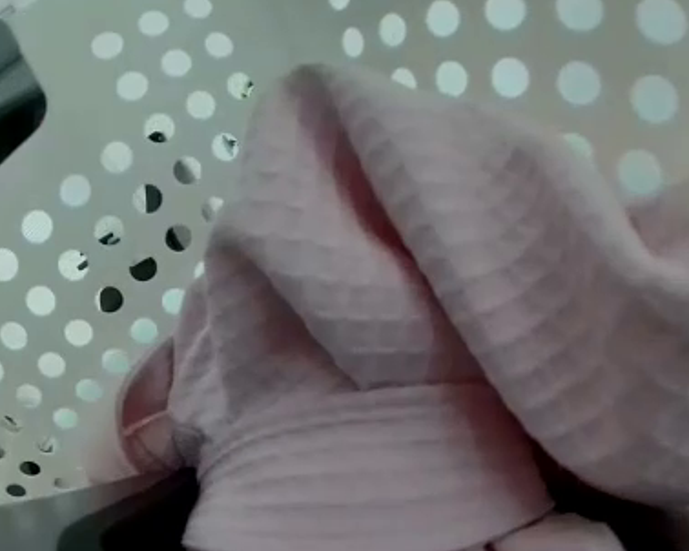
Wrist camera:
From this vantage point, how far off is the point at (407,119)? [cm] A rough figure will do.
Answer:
around 8 centimetres
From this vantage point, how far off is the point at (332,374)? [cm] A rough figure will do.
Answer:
around 7 centimetres
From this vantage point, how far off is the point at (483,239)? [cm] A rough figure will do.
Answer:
around 7 centimetres
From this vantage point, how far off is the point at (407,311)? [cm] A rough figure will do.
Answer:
around 7 centimetres
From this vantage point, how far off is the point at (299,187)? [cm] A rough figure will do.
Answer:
around 8 centimetres
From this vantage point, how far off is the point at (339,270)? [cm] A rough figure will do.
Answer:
around 7 centimetres
